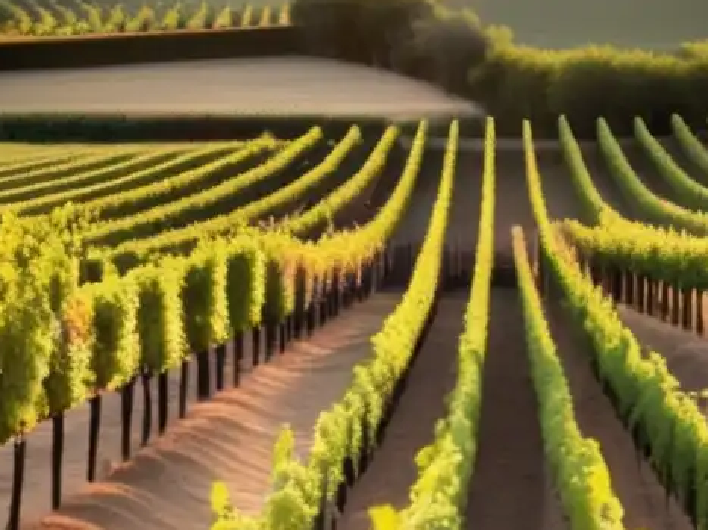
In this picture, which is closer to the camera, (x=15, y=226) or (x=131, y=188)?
(x=15, y=226)

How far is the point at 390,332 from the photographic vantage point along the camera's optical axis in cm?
2583

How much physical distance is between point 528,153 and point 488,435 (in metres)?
37.9

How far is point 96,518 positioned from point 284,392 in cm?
1075

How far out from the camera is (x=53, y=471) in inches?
759

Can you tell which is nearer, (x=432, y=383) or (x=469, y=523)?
(x=469, y=523)

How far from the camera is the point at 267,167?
54.7 m

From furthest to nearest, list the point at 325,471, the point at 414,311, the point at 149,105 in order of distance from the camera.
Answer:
the point at 149,105
the point at 414,311
the point at 325,471

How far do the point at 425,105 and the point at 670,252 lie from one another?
40.4 meters

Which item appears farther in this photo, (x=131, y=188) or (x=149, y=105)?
(x=149, y=105)

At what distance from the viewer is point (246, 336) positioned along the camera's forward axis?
3641cm

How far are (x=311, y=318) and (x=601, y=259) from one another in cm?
895

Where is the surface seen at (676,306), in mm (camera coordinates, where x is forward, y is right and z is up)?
(36209, 6052, -782)

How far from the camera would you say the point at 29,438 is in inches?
1004

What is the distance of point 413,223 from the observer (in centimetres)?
5260

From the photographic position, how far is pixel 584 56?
7273 cm

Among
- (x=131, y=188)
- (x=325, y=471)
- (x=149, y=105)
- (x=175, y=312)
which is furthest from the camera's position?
(x=149, y=105)

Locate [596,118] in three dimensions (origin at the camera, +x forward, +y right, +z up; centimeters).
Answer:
(7126, 897, 541)

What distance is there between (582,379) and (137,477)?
999 cm

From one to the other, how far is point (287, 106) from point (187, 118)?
4.95 m

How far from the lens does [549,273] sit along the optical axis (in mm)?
41410

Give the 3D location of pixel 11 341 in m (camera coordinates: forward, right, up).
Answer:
(17.63, -3.10, -0.69)

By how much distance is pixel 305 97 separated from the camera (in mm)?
75282
